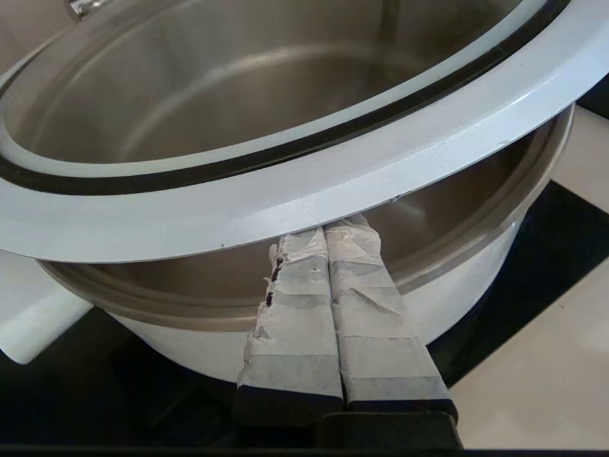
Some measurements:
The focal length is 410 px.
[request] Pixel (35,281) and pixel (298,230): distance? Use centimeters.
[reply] 17.0
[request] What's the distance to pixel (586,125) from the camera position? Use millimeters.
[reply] 342
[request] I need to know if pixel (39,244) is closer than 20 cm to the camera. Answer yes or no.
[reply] Yes
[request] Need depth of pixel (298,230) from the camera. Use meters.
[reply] 0.112
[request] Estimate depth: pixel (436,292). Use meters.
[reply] 0.177
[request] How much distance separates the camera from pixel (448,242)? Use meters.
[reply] 0.153
